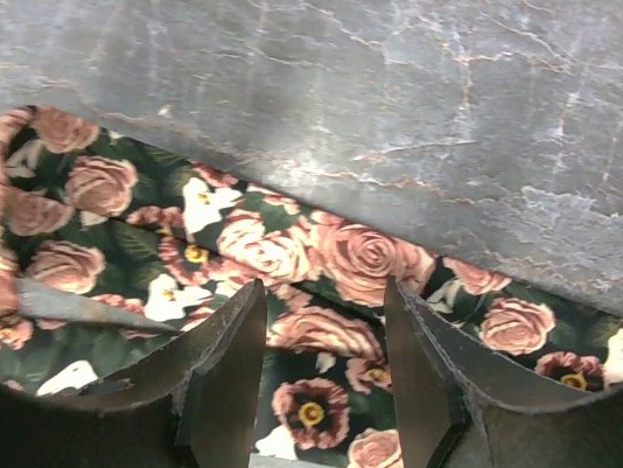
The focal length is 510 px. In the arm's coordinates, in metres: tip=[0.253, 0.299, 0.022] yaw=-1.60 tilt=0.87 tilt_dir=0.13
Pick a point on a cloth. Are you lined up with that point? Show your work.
Cloth: at (49, 201)
Where the gripper would land if lowered vertically: (327, 289)
Error right in the picture ≈ -0.078 m
Error up in the picture ≈ 0.027 m
Picture right, in the arm's axes = (cos(yaw), sin(yaw)) = (cos(-1.60), sin(-1.60)) = (-0.029, -1.000)
Picture up, in the arm's axes = (-sin(yaw), cos(yaw)) = (1.000, -0.029)
Move = error right * picture right + error up * picture up = -0.078 * (-0.029, -1.000) + 0.027 * (1.000, -0.029) = (0.029, 0.077) m
New position = tip + move = (0.253, 0.299) + (0.029, 0.077) = (0.282, 0.376) m
Distance to move = sqrt(0.029^2 + 0.077^2) = 0.082 m
Lined up (within 0.02 m)? 0.082 >= 0.02, so no
